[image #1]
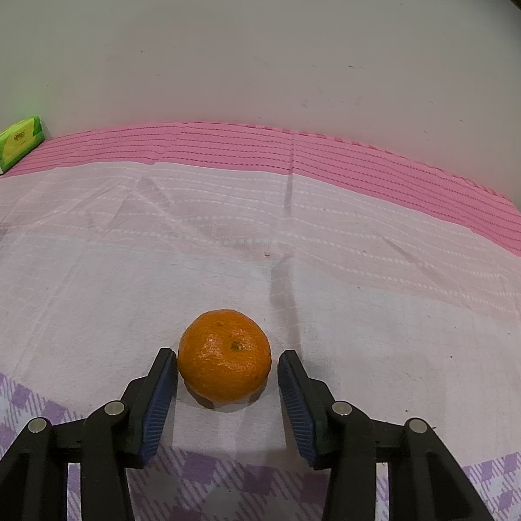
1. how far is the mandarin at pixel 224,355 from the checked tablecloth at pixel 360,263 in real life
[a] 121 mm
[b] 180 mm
[a] 121 mm
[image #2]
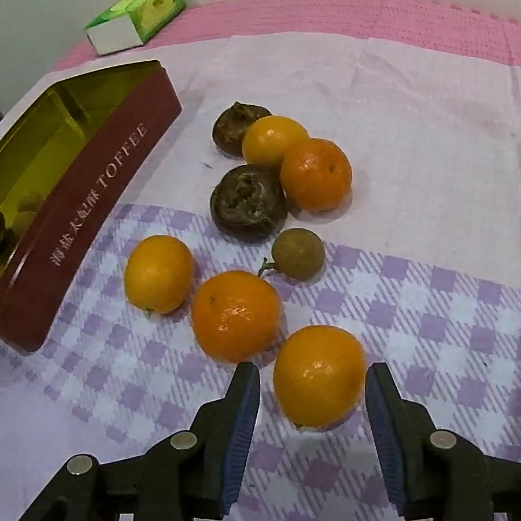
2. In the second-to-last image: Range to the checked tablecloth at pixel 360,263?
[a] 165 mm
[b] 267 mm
[a] 165 mm
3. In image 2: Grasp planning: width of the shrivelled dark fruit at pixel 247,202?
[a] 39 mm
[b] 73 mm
[a] 39 mm
